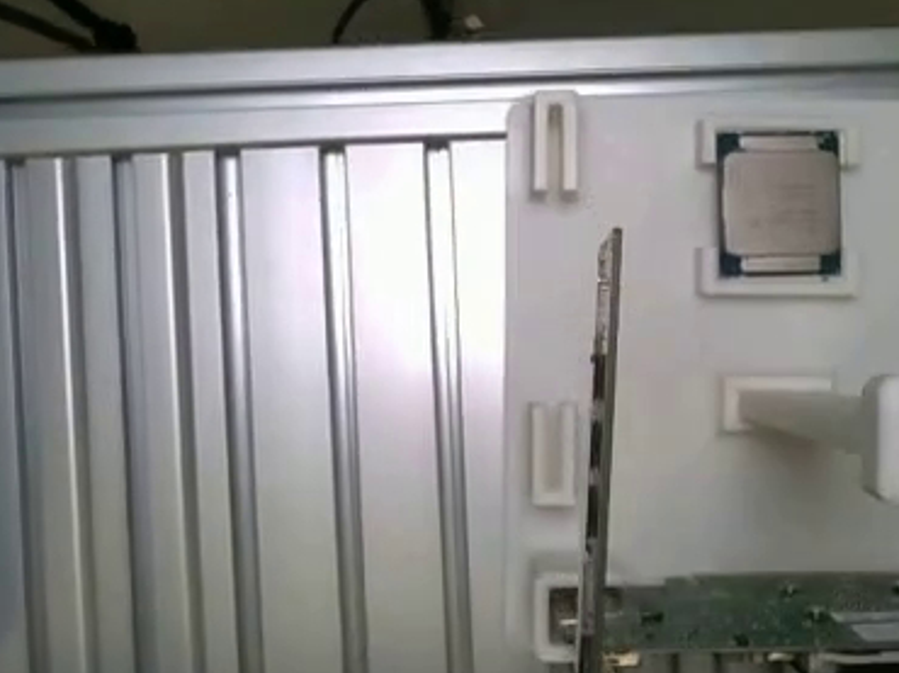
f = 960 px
Width-wise, the square silver processor chip at (781, 217) comes in at 4.3 cm.
